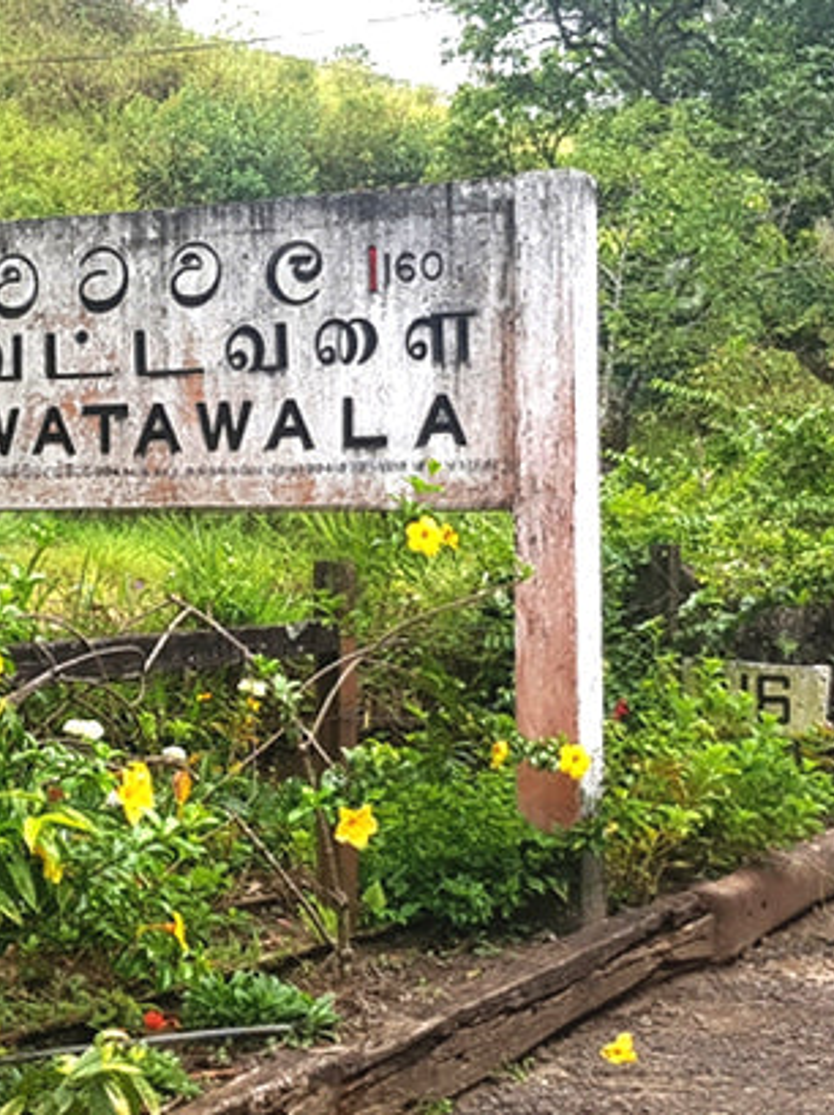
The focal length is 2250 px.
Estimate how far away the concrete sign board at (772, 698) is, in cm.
847.7
